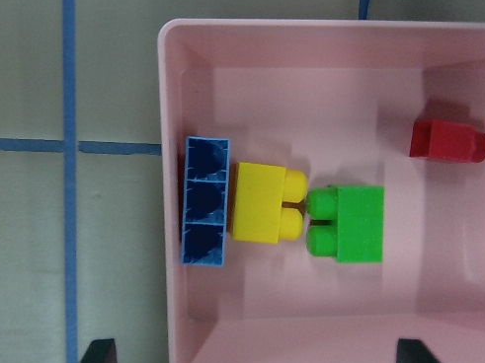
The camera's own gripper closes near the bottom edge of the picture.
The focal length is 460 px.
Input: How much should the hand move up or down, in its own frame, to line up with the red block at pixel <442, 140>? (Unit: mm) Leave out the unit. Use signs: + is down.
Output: -66
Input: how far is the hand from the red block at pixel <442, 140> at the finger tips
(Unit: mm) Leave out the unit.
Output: 306
